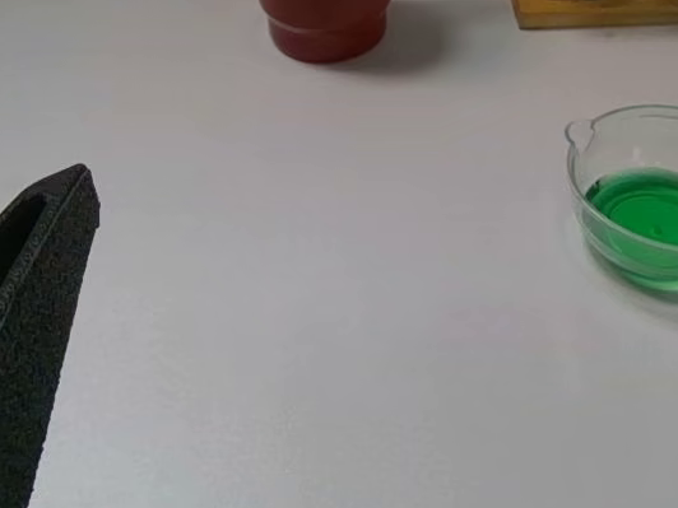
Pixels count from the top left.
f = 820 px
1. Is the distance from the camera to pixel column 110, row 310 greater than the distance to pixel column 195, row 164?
nope
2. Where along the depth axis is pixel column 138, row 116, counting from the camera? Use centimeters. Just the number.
44.2
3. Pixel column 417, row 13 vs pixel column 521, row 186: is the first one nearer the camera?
nope
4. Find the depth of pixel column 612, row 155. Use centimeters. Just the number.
37.6
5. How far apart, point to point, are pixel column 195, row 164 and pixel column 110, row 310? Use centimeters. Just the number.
9.4
